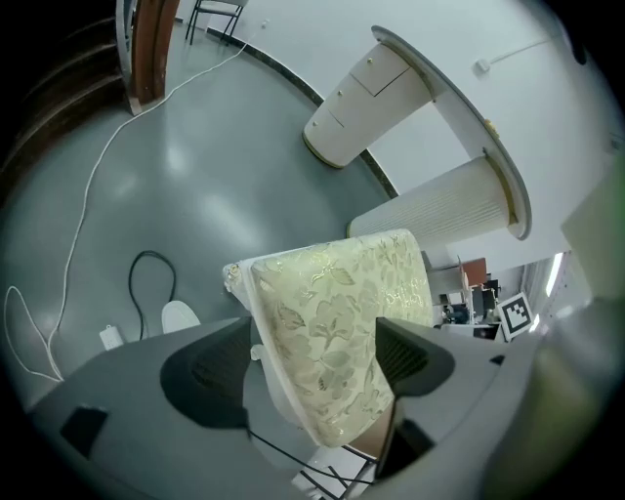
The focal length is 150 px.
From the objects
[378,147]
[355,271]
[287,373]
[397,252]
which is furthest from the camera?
[378,147]

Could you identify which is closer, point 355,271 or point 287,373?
point 287,373

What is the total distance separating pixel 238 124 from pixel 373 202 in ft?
3.388

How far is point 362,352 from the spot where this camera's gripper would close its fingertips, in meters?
0.072

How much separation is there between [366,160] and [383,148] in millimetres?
189

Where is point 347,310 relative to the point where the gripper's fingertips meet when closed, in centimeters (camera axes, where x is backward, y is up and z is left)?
(-2.6, -0.7, -2.4)

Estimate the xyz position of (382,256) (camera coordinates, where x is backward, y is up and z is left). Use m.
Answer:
(-0.191, -0.010, -0.093)

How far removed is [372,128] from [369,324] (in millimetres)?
917

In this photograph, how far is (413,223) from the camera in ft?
1.698

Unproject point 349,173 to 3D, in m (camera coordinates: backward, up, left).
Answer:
(-1.002, 0.558, -0.257)

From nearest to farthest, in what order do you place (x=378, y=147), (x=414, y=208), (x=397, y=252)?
(x=397, y=252)
(x=414, y=208)
(x=378, y=147)

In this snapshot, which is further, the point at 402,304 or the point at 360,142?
the point at 360,142

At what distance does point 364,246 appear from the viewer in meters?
0.178

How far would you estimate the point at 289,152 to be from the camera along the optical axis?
73.4 cm

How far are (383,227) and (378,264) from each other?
0.513 meters

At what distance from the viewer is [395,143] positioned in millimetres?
993

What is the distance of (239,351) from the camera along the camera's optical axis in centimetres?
6.7

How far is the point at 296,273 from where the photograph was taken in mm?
123

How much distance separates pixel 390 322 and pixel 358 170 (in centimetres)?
127.5

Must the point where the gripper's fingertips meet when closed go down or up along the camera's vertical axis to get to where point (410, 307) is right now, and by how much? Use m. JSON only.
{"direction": "down", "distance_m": 0.043}

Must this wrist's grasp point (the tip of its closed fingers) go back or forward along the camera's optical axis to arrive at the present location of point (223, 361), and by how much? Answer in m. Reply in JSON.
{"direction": "back", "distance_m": 0.059}

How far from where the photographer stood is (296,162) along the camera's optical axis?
74.3cm

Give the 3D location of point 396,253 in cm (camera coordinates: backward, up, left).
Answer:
(-21.6, -0.7, -13.1)

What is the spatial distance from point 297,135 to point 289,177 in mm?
392

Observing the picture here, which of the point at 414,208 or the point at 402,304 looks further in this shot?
the point at 414,208

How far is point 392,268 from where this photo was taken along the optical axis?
198 mm

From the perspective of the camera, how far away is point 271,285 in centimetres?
11.4
